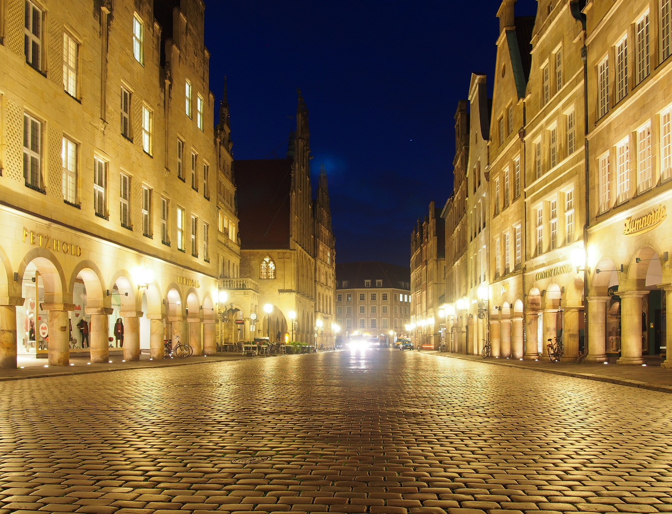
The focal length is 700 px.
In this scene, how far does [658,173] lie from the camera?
2055 centimetres

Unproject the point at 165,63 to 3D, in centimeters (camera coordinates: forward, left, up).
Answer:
(3600, 883, 1000)

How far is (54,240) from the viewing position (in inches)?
888

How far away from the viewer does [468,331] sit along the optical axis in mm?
52094

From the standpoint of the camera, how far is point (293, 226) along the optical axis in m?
76.8

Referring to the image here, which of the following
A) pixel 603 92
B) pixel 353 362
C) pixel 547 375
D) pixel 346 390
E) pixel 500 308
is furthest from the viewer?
pixel 500 308

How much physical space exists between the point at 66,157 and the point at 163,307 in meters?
10.9

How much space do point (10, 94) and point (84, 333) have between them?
58.8 ft

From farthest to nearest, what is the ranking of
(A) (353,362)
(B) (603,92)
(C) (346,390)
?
(A) (353,362), (B) (603,92), (C) (346,390)

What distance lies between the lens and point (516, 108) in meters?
37.7

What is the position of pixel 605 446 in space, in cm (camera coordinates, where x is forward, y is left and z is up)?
(757, -293, -206)

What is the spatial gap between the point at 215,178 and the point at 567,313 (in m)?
24.6

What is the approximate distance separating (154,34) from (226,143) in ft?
76.7

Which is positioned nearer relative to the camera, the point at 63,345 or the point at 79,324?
the point at 63,345

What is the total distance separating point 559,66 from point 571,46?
2.19 metres

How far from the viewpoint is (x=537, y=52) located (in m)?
34.4

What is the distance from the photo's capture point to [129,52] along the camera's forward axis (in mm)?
30250

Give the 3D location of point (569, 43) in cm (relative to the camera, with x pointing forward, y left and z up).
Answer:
(2959, -991, 907)

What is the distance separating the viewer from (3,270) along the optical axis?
768 inches

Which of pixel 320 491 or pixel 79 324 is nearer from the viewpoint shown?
pixel 320 491

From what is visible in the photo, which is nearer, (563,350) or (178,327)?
(563,350)

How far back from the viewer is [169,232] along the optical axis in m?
35.5

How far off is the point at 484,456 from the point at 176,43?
116ft
